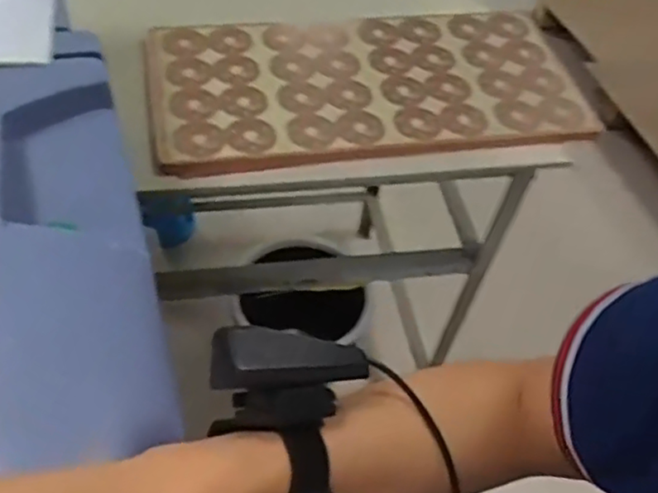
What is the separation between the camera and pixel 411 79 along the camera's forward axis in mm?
828

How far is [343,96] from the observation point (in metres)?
0.79

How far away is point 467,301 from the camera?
3.548ft

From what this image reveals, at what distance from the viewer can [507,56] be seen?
87.6 centimetres

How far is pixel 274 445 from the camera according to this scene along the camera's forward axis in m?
0.28

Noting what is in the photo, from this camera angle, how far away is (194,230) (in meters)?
1.46

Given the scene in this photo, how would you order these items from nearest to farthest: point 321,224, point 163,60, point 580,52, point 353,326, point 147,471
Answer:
point 147,471, point 163,60, point 353,326, point 321,224, point 580,52

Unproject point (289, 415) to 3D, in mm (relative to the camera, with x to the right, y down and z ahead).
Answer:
(-18, 75, 290)

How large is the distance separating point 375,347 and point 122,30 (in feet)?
2.52

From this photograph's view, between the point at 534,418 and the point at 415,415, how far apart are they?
72 mm

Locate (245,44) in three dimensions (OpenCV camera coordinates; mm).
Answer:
(-104, -249, 830)

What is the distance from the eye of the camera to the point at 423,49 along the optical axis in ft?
2.85

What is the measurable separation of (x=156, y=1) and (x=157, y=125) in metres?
0.66

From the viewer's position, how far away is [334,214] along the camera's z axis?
1.51 metres

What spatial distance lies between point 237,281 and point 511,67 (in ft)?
1.47

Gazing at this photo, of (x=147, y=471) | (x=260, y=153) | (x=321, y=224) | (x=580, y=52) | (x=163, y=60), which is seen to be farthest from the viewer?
(x=580, y=52)

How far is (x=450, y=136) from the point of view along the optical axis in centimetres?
77.3

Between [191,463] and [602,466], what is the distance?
0.594 ft

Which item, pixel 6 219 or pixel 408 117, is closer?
pixel 6 219

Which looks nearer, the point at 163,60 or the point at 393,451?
the point at 393,451

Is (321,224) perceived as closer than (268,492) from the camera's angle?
No

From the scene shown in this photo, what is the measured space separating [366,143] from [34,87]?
1.288ft

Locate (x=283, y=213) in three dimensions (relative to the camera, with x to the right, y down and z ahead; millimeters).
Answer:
(-98, -70, 1425)
